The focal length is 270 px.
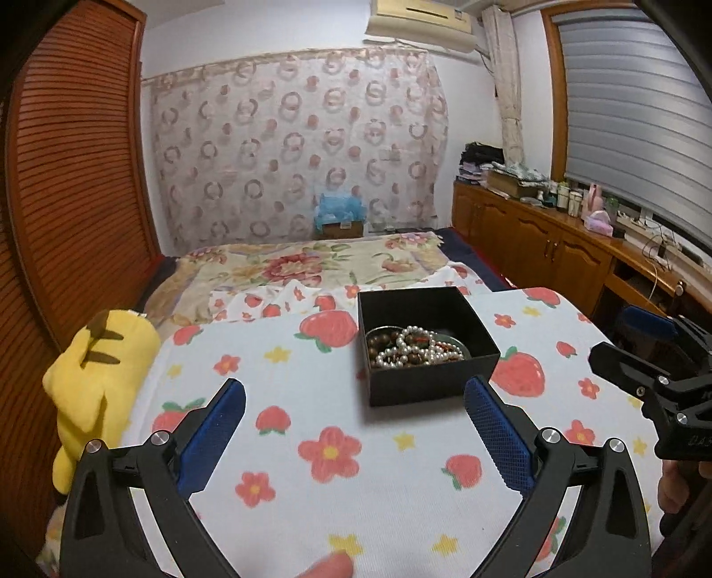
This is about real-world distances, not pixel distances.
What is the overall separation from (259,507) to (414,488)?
128 mm

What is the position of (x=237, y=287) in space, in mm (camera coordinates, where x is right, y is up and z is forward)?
(-469, 60, 1021)

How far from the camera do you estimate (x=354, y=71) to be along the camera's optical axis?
1.48 meters

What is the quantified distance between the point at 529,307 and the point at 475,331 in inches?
7.39

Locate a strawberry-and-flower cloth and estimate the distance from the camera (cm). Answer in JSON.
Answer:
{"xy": [378, 444], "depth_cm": 22.1}

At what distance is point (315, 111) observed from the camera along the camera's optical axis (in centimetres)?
162.4

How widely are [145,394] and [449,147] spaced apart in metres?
2.41

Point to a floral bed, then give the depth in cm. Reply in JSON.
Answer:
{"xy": [311, 262], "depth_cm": 121.4}

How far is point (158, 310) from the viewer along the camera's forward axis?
790 mm

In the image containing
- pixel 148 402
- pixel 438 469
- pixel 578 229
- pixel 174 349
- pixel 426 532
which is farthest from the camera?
pixel 578 229

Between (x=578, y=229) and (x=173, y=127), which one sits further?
(x=173, y=127)

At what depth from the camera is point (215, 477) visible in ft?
0.60

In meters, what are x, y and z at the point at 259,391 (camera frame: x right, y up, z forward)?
(-0.105, -0.097, 0.275)

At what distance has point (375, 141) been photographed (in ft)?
5.97

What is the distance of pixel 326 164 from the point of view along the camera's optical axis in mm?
1863

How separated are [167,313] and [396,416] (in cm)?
86.6

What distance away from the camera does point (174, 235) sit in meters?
1.85

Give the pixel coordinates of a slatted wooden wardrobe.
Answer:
(75, 177)

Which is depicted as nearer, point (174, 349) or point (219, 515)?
point (219, 515)

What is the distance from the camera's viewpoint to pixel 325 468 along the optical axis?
20.2 cm
